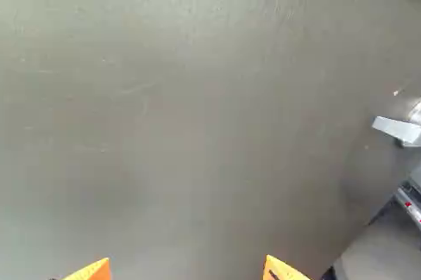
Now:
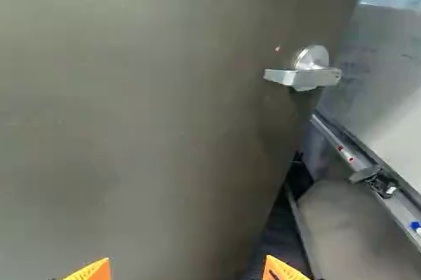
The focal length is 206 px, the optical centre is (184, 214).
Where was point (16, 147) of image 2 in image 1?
[45, 173]
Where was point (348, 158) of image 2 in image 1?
[419, 219]
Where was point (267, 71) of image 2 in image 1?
[378, 118]
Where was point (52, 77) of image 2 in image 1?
[104, 96]
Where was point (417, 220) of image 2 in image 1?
out of view
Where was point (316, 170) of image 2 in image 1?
hidden
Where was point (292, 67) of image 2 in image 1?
[407, 119]
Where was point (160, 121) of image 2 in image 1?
[226, 162]
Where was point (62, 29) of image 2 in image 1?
[130, 35]
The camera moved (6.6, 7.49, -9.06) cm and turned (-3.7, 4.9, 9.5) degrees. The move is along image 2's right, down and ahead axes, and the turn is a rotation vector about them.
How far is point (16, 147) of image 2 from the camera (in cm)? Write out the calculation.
Match in image 1: (45, 173)
Lens distortion: small
Without the rotation = (45, 173) rotated by (3.7, -4.9, -9.5) degrees = (9, 183)
Disparity in y = 183 - 147 = 36 px
Pixels from centre = 183 - 214 = -31 px
Depth = (focal length * move down - pixels from centre * move ahead) / disparity = (206 * 7.49 - (-31) * (-9.06)) / 36 = (1542.94 - 280.86) / 36 = 1262.08 / 36 = 35.1 cm
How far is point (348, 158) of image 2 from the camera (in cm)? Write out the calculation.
Match in image 1: (419, 219)
Lens distortion: too large to triangulate
Depth ~ 87.5 cm
